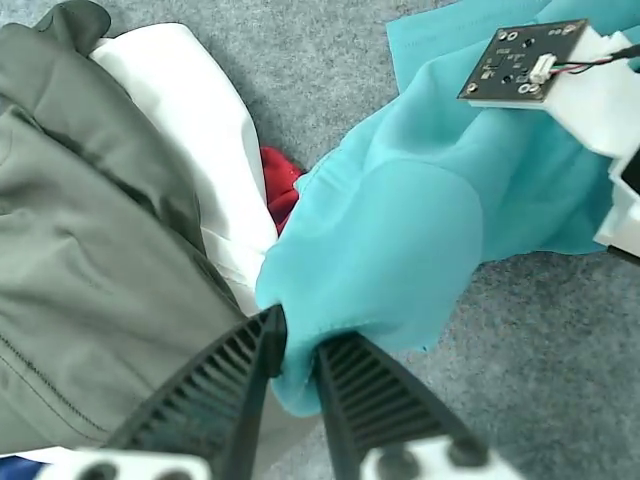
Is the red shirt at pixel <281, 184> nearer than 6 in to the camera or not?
No.
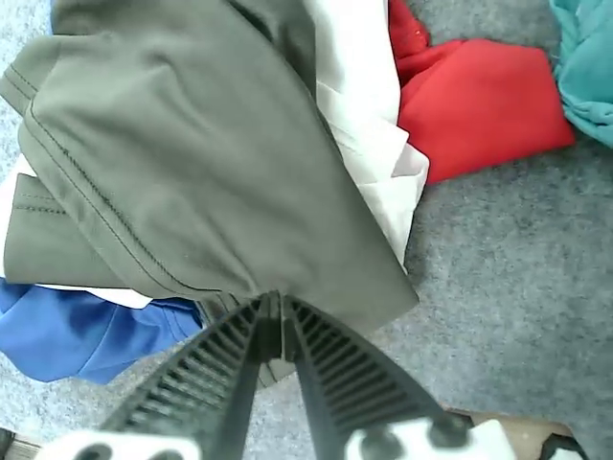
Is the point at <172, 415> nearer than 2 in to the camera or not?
No.
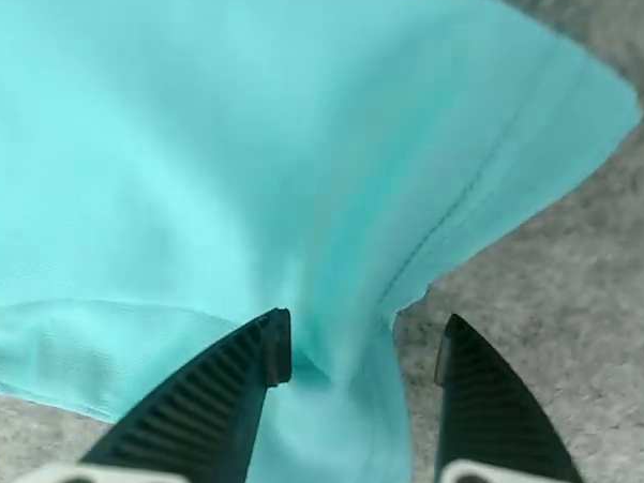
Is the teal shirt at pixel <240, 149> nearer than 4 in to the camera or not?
No.
